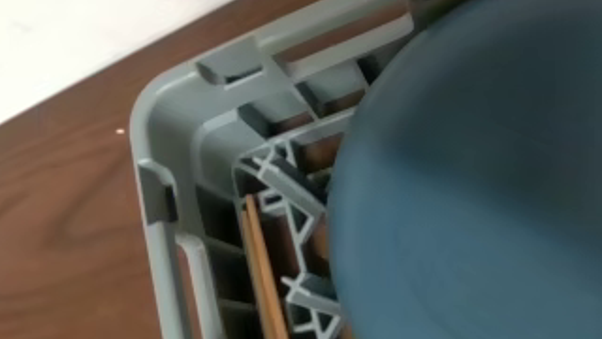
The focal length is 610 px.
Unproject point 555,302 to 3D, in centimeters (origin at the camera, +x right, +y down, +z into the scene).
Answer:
(8.0, 4.3, 20.5)

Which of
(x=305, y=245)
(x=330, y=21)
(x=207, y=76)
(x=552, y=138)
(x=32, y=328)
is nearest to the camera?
(x=552, y=138)

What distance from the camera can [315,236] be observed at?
0.327m

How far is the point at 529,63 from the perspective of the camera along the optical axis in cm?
22.4

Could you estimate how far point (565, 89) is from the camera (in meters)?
0.218

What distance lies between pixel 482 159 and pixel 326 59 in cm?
9.8

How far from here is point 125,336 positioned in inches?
14.18

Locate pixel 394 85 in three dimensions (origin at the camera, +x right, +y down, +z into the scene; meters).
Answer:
(0.034, -0.031, 0.241)

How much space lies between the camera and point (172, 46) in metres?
0.411

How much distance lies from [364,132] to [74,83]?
27.1 cm

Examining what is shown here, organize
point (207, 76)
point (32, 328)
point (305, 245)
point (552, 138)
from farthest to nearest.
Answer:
point (32, 328), point (305, 245), point (207, 76), point (552, 138)

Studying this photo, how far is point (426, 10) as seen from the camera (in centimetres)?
27.1

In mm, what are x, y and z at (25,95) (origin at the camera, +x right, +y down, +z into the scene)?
(-201, -55, 424)

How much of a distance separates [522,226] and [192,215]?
149 mm

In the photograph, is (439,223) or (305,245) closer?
(439,223)

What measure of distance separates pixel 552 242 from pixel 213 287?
5.75 inches

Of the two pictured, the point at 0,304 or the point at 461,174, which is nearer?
the point at 461,174

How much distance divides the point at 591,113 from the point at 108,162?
0.956 ft

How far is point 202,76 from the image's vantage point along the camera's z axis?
28.2 cm

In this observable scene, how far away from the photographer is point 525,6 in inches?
9.00

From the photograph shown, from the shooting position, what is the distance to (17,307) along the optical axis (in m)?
0.392

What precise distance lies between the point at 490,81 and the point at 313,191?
0.412ft

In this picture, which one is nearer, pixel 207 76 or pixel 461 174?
pixel 461 174
